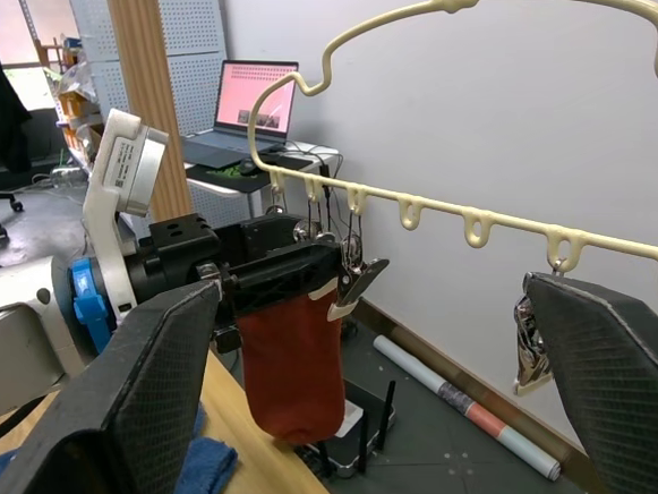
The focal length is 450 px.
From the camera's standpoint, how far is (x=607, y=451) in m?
0.07

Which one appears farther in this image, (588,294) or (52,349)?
(52,349)

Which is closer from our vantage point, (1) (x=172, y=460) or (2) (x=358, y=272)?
(1) (x=172, y=460)

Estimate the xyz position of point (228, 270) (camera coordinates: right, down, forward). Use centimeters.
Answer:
(-4.5, 1.1, 20.2)

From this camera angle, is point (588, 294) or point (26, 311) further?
point (26, 311)

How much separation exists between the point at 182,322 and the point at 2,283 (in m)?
0.14

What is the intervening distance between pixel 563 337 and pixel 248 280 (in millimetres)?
138

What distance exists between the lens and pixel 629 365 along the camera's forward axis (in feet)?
0.22

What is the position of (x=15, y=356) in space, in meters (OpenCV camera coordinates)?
(-0.124, 0.043, 0.176)

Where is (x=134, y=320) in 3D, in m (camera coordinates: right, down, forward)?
(-0.034, 0.013, 0.078)

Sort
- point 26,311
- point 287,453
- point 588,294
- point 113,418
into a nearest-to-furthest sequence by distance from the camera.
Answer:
point 113,418, point 588,294, point 26,311, point 287,453

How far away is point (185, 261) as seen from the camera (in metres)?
0.20

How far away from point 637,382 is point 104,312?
18.3 centimetres

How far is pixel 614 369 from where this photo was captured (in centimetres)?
7.2

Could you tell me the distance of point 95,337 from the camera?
187 millimetres

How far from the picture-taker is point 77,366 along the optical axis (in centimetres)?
18.8

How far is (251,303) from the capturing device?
0.663ft

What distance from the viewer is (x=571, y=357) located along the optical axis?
0.281 ft

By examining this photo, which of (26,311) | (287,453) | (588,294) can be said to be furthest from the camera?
(287,453)

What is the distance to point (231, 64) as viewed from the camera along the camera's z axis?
1397 mm

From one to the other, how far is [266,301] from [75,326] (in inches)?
3.18

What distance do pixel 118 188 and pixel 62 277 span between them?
0.153 ft

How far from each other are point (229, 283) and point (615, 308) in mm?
151
